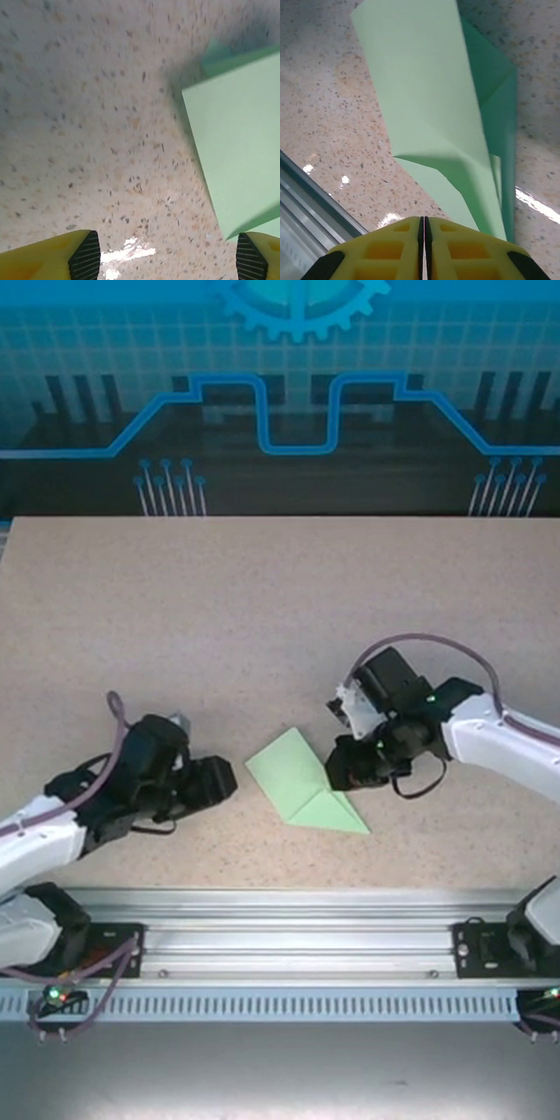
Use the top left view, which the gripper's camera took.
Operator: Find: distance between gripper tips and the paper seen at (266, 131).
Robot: approx. 11.0 centimeters
